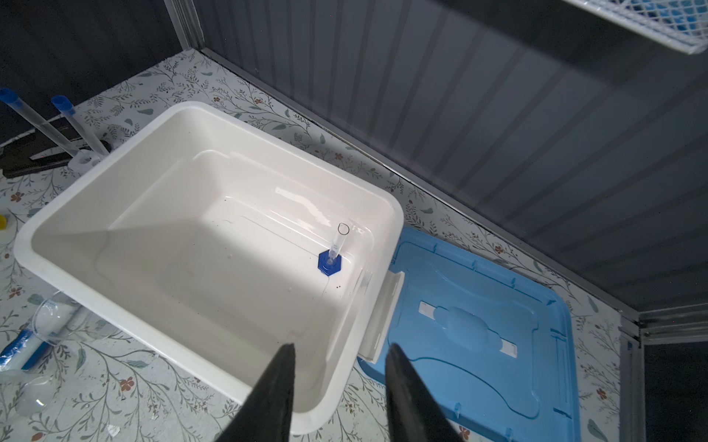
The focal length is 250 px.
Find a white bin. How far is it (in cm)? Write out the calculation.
Pixel: (117, 156)
Opposite edges: (91, 169), (366, 328)
Size in pixels = sqrt((366 - 91)^2 + (328 - 169)^2) = 318 px
Real size ≈ 32.6 cm
Distance = focal length * real size / size in pixels = 250 * 32.6 / 318 = 25.6 cm
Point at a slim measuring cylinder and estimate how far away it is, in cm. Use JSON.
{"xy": [334, 247], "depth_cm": 36.1}
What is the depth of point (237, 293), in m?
0.386
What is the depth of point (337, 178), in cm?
30.8
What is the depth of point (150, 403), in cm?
31.6
